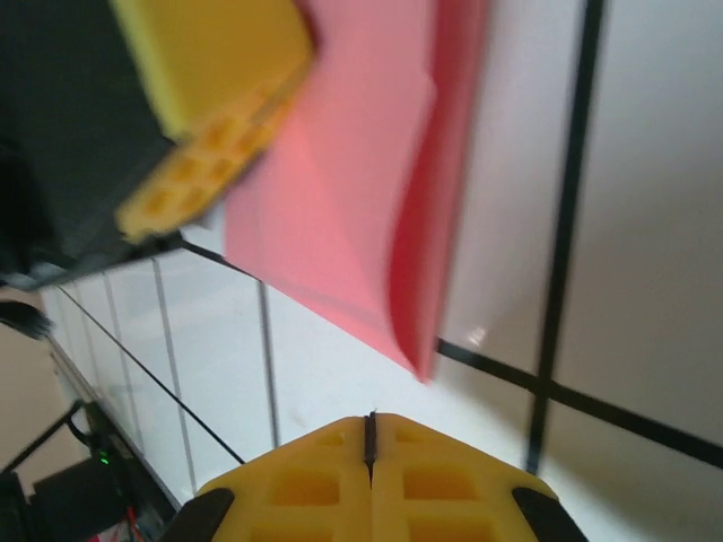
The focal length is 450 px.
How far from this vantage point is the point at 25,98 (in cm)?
8.9

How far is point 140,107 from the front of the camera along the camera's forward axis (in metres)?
0.087

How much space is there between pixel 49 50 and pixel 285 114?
2.12 inches

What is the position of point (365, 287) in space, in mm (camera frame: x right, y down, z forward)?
(1, 3, 118)

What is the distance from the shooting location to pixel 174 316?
22.7 centimetres

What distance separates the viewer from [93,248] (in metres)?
0.100

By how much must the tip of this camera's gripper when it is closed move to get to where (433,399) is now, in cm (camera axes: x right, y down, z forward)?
(1.6, -0.4, 1.7)

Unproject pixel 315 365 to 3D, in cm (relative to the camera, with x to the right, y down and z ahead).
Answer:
(-1.5, 2.9, 14.4)

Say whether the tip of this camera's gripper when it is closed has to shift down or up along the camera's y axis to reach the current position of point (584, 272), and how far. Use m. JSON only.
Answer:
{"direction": "up", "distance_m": 0.035}

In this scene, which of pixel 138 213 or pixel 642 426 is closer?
pixel 642 426

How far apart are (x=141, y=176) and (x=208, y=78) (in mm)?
24

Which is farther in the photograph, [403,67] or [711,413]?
[403,67]

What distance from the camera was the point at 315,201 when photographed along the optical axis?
12.4 cm

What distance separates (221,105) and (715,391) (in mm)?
101

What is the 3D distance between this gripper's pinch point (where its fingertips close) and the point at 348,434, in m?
0.014

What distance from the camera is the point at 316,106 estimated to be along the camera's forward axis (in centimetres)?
11.5

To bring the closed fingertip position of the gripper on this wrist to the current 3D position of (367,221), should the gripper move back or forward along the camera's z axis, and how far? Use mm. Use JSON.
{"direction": "forward", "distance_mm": 18}

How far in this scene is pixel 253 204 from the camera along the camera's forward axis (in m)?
0.147

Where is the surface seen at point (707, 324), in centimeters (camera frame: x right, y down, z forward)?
(5.2, 0.7, 6.6)

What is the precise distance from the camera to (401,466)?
0.069 meters

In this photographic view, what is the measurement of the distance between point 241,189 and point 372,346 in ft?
0.233

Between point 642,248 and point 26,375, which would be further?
point 26,375

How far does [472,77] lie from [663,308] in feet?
0.169

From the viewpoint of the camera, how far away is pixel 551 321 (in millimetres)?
83

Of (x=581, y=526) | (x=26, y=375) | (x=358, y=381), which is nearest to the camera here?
(x=581, y=526)

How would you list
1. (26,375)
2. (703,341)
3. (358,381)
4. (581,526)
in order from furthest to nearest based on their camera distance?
(26,375), (358,381), (581,526), (703,341)

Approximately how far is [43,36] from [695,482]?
0.467 ft
